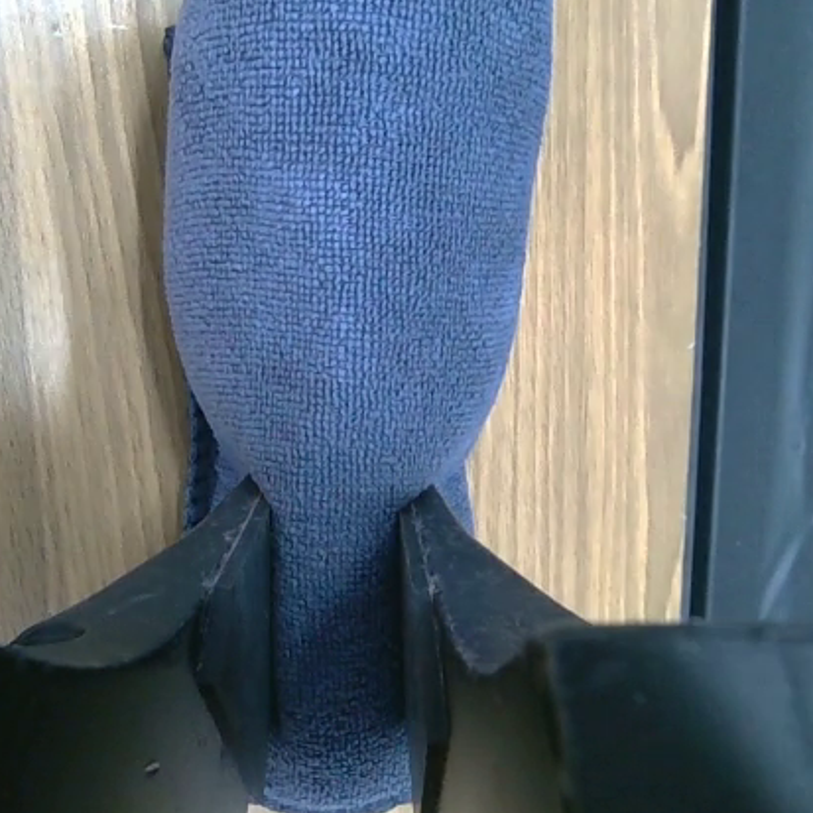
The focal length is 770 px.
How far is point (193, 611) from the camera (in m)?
0.081
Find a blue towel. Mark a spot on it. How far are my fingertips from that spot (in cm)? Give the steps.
Where the fingertips would meet: at (339, 485), depth ≈ 14.9 cm
Blue towel: at (361, 60), depth ≈ 10.4 cm
Forward = object depth − fingertip depth = 10.4 − 14.9 = -4.5 cm
Right of the fingertips ≈ 0.5 cm
Down from the fingertips ≈ -6.2 cm
Total distance = √(forward² + right² + down²) = √((-4.5)² + 0.5² + (-6.2)²) = 7.7 cm
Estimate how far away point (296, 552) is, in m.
0.120
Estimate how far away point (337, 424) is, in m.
0.115
